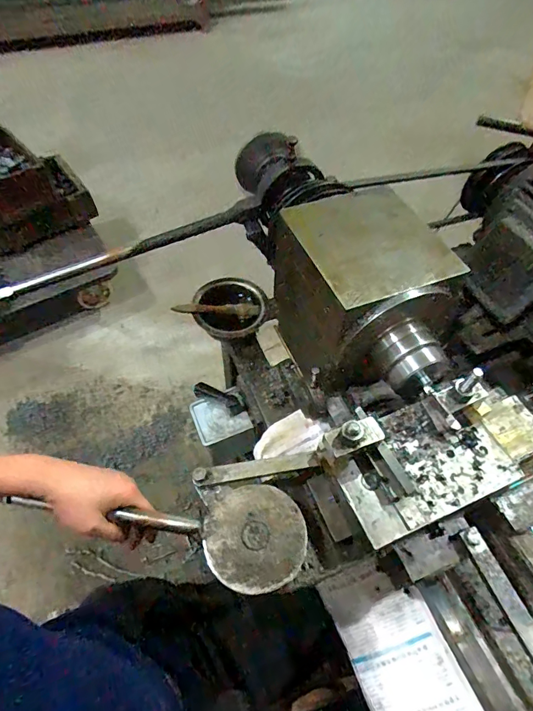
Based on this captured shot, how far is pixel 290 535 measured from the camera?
40.6 centimetres

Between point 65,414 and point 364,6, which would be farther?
point 65,414

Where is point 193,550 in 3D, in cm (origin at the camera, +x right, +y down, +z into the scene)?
(-21.4, 57.5, 121.4)

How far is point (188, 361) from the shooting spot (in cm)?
161.5

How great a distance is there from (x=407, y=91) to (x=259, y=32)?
16.64 inches

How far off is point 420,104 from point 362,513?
0.724 meters

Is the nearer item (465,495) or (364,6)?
(465,495)

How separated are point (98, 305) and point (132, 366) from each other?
0.381 metres

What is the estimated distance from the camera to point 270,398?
2.311 feet

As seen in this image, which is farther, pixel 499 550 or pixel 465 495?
pixel 499 550

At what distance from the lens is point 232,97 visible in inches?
18.68

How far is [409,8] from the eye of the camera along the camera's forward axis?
59.9 centimetres

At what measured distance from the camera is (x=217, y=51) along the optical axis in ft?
1.217

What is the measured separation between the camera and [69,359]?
156.4 cm

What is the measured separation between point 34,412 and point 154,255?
716 mm

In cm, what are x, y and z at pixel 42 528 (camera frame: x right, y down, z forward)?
(-65.4, 50.6, 120.4)

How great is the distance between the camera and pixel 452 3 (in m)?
0.639

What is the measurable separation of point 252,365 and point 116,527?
37.7 cm

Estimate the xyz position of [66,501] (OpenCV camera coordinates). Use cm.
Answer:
(-19.8, 14.5, 40.8)

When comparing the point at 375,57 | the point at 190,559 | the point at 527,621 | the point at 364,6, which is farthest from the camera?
the point at 190,559

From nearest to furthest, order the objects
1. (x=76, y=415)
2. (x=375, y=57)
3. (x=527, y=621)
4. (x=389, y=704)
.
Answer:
(x=527, y=621), (x=389, y=704), (x=375, y=57), (x=76, y=415)

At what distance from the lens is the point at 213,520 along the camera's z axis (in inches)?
16.49

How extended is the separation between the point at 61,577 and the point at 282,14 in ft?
4.496
